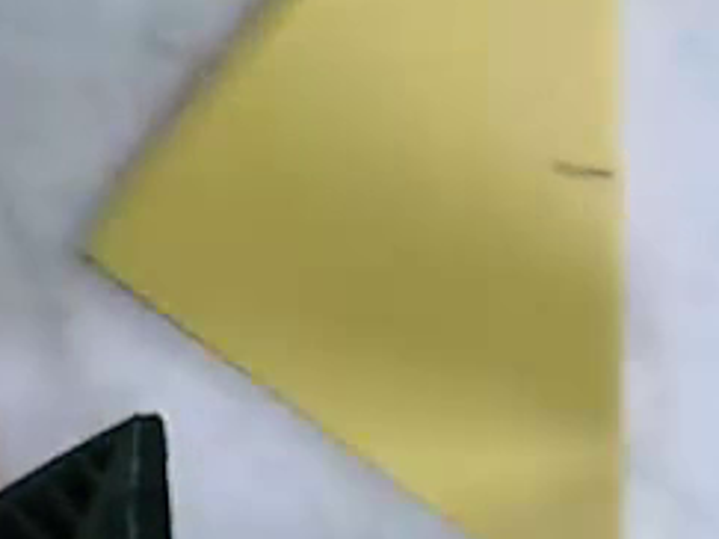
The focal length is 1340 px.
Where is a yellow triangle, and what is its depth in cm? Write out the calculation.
Position in the image: (442, 241)
Edges: (167, 124), (619, 124)
Apparent size = 619 - 167 = 452 px
True size: about 3.9 cm
Depth = focal length * true size / apparent size = 1340 * 3.9 / 452 = 11.6 cm
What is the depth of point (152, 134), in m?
0.12
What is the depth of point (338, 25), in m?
0.11
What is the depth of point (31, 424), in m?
0.14
